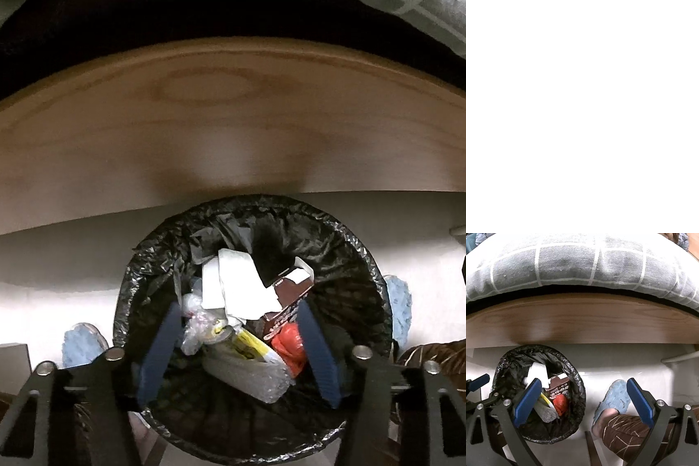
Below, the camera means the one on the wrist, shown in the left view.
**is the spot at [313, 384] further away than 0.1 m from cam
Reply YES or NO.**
YES

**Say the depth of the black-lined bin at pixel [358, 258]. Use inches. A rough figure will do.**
9

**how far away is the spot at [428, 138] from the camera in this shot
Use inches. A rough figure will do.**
6

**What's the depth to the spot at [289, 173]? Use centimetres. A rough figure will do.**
21

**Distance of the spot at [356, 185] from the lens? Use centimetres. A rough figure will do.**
24

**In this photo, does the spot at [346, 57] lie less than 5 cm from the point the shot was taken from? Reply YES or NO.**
NO

